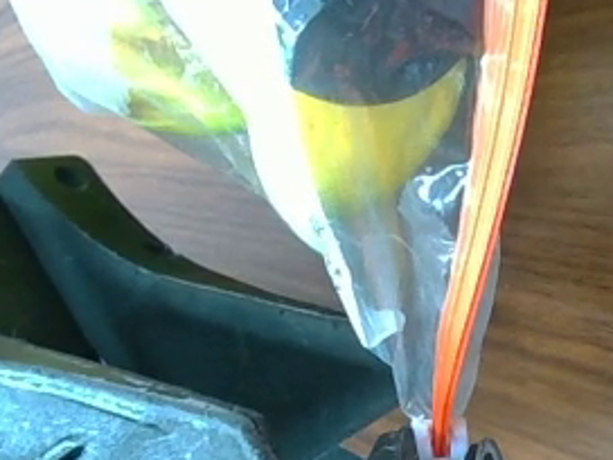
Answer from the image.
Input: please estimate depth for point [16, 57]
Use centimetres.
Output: 47.3
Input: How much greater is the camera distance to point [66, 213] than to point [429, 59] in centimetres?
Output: 9.7
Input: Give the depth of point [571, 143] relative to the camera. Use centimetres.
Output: 18.5
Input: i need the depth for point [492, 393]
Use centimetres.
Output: 22.0
